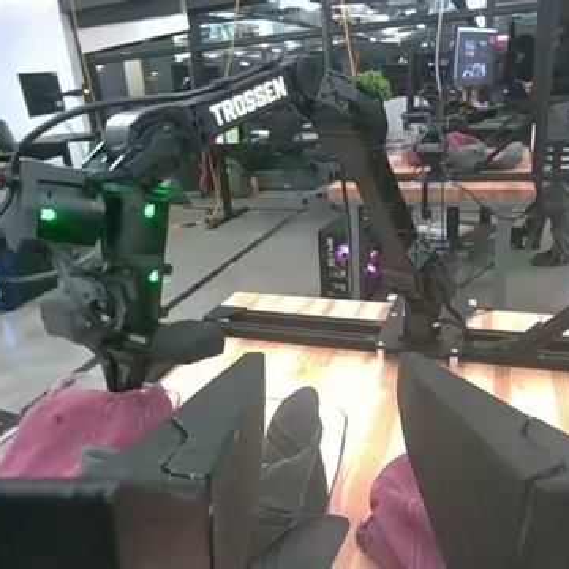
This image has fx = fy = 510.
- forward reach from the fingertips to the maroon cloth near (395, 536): 231 mm
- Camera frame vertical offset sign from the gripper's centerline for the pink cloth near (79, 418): Down
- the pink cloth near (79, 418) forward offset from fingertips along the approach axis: 289 mm
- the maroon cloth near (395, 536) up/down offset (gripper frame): 281 mm down
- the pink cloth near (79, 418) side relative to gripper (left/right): Left
